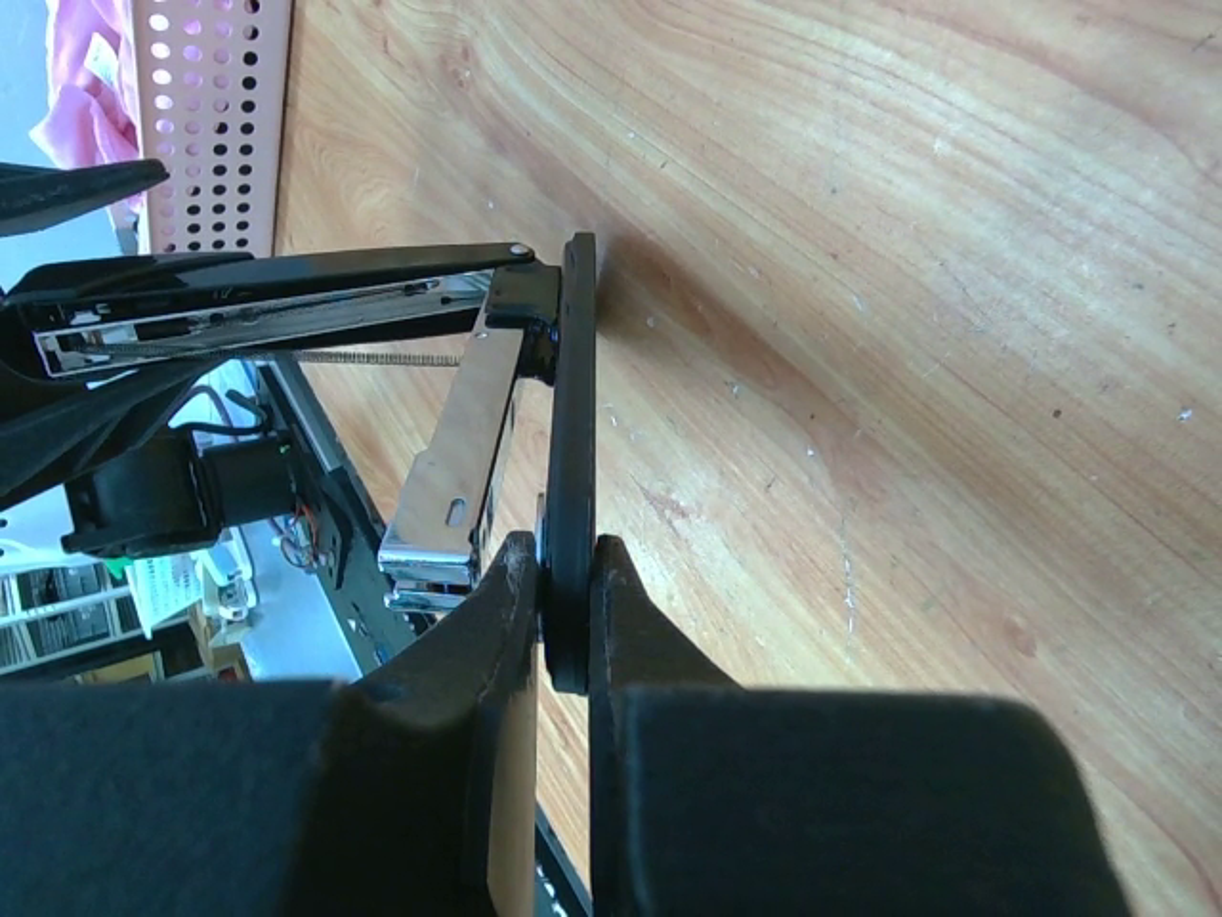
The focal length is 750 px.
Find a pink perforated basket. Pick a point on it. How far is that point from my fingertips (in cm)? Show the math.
Where the fingertips would meet: pixel (573, 551), depth ≈ 14.9 cm
Pink perforated basket: pixel (210, 56), depth ≈ 41.7 cm
Ahead = object depth - fingertip depth = 41.7 - 14.9 = 26.8 cm
Right of the fingertips ≈ -21.7 cm
Down from the fingertips ≈ -24.5 cm
Distance = √(ahead² + right² + down²) = √(26.8² + (-21.7)² + (-24.5)²) = 42.3 cm
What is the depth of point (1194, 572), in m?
0.13
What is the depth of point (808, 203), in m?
0.18
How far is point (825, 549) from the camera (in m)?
0.20
